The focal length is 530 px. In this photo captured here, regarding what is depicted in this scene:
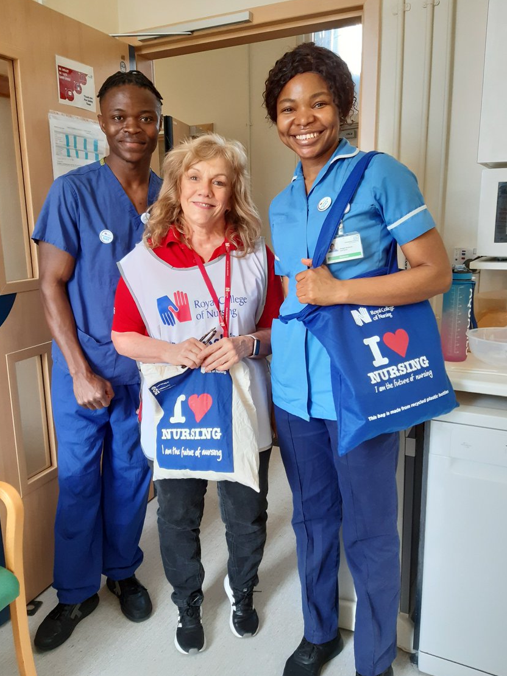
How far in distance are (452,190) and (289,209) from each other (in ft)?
2.85

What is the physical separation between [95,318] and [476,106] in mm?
1456

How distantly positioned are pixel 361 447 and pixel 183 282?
597mm

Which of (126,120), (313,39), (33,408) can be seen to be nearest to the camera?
(126,120)

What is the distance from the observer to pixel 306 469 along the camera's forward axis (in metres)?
1.36

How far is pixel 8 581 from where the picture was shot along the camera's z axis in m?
1.29

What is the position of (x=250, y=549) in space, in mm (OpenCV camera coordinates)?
(-8, 632, 1572)

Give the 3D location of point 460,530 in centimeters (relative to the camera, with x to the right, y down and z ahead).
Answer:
(54, 50, 135)

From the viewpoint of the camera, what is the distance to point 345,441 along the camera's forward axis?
112cm

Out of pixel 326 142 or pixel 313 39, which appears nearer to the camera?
pixel 326 142

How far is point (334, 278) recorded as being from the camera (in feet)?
3.77

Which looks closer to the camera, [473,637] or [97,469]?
[473,637]

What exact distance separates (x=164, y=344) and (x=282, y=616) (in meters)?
1.05

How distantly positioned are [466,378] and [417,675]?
2.86ft

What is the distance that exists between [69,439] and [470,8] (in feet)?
6.35

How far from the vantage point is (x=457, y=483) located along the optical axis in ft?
4.41

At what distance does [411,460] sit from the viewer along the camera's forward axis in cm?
148

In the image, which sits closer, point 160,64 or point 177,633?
point 177,633

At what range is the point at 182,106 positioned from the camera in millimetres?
3747

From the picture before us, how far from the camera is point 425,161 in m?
1.88

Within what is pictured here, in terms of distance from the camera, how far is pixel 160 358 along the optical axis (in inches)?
52.7

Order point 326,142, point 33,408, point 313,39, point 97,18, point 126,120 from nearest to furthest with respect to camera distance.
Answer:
point 326,142, point 126,120, point 33,408, point 97,18, point 313,39

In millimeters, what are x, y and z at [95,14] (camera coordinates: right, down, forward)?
(-674, -1378, 2243)
